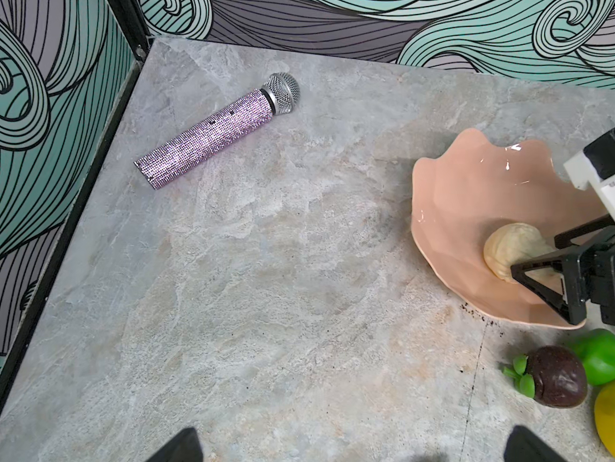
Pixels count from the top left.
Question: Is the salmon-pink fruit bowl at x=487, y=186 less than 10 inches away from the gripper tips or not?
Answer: No

